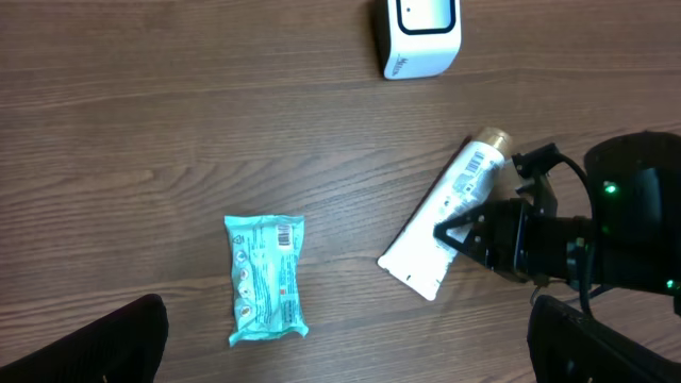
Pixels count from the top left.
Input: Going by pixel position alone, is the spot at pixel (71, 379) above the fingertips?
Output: no
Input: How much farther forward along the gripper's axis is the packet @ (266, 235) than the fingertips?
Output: 9.4 in
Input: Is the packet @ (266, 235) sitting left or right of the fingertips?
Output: left
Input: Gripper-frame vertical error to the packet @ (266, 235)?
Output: down by 5.1 in
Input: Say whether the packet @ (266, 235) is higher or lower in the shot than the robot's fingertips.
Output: higher
